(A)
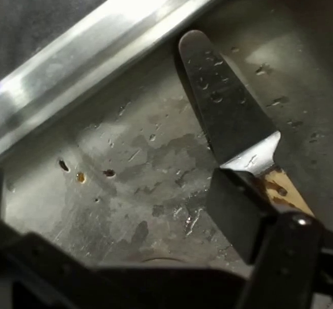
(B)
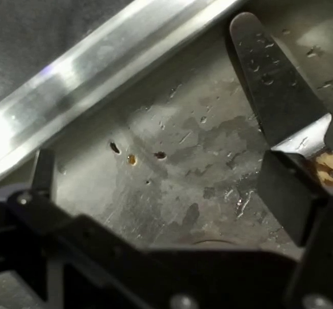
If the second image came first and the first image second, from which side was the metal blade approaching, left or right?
right
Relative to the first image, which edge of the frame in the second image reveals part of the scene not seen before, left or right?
left
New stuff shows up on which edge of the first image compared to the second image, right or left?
right
